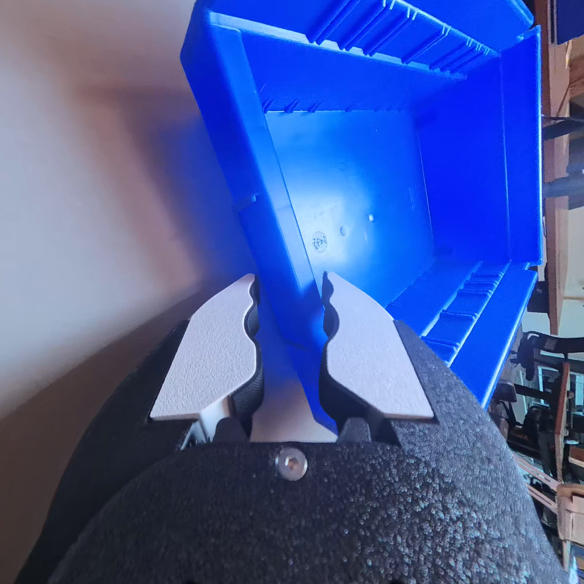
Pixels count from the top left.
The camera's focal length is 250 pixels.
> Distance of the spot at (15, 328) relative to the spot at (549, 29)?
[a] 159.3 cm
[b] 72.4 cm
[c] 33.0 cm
a
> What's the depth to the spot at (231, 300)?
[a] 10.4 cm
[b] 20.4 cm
a
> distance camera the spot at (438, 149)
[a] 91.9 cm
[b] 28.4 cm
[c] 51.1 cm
b
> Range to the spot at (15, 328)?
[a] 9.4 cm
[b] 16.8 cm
a
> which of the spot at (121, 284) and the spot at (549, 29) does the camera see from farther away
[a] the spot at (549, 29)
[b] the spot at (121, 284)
a
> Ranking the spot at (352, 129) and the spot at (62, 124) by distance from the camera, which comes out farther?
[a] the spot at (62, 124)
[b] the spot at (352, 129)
b
